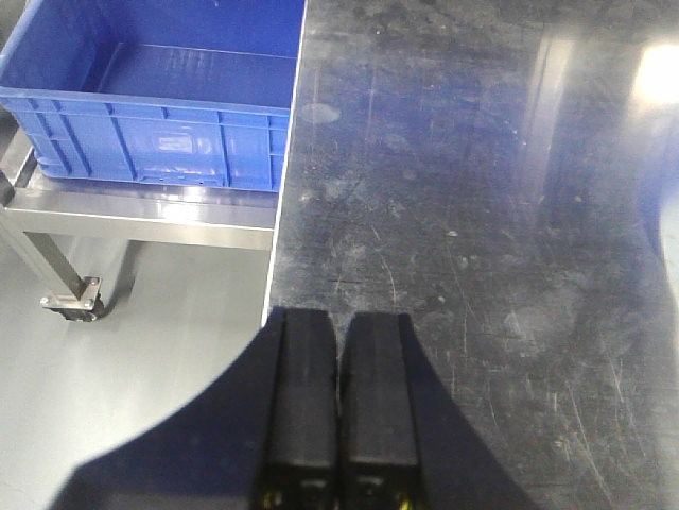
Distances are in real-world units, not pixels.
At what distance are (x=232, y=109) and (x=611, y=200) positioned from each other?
1.507 ft

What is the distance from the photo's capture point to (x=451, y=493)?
6.6 centimetres

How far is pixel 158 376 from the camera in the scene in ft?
3.463

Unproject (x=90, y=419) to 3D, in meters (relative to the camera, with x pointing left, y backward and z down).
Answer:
(0.448, -0.999, 0.356)

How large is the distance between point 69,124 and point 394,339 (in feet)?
2.285

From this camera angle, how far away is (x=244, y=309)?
115.4 centimetres

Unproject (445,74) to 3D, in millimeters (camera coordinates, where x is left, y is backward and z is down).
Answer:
(-79, -359, -105)

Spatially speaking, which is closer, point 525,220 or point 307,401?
point 307,401

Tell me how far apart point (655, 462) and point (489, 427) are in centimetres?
7.1

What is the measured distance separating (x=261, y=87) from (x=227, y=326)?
508 millimetres

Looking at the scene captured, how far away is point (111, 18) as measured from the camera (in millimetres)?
928

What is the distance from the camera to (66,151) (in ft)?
2.405

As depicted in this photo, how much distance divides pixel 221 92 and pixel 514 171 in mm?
706

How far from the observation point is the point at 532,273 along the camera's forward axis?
27.4cm

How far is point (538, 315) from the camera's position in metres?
0.261

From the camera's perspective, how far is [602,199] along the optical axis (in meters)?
0.306

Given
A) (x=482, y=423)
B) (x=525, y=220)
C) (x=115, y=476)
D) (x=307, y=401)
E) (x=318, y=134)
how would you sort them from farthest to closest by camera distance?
1. (x=318, y=134)
2. (x=525, y=220)
3. (x=482, y=423)
4. (x=307, y=401)
5. (x=115, y=476)

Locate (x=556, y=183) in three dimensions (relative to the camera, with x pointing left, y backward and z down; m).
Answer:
(-0.133, -0.310, -0.028)

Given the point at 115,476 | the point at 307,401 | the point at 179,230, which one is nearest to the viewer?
the point at 115,476

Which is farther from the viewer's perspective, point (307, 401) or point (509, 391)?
point (509, 391)

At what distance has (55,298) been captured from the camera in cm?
100.7

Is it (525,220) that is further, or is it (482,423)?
(525,220)

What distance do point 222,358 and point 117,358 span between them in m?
0.210
